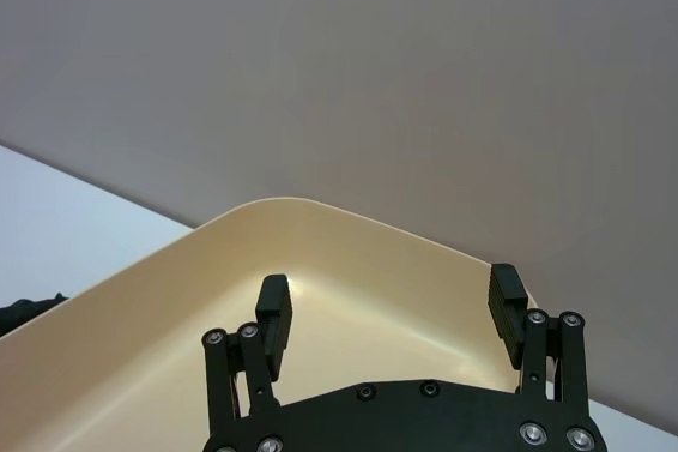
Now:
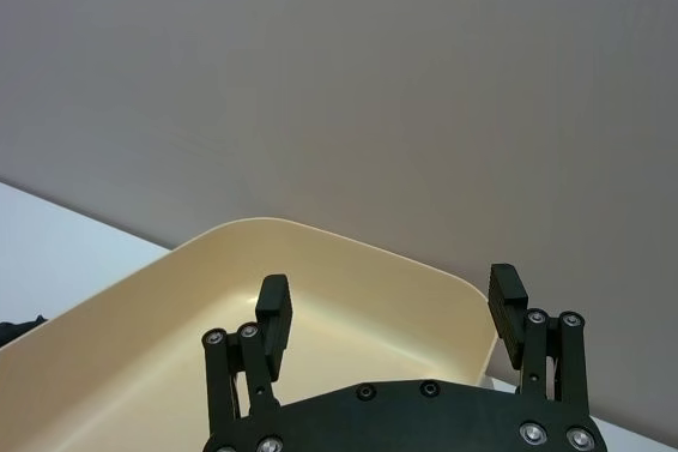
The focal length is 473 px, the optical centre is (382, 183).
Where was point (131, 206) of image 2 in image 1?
[148, 182]
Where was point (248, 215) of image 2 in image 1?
[269, 194]
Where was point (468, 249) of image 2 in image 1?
[507, 239]
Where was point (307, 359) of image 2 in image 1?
[330, 348]
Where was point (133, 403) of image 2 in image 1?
[149, 389]
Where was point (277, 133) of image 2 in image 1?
[302, 108]
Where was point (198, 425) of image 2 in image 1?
hidden
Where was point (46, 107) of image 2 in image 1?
[61, 76]
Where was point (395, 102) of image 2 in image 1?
[434, 77]
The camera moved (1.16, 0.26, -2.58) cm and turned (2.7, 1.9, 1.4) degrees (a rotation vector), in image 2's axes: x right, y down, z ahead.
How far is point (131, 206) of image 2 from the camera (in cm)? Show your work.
Match in image 1: (148, 182)
Lens distortion: small
Corrected for the turn = (148, 182) rotated by (-2.7, -1.9, -1.4) degrees = (128, 211)
Parallax in y = 211 - 206 = 5 px, too small to triangulate
Depth ≈ 49.0 cm
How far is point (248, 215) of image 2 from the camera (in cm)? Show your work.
Match in image 1: (269, 194)
Lens distortion: small
Corrected for the turn = (269, 194) rotated by (-2.7, -1.9, -1.4) degrees = (253, 220)
Parallax in x = 253 - 248 = 5 px, too small to triangulate
Depth ≈ 42.1 cm
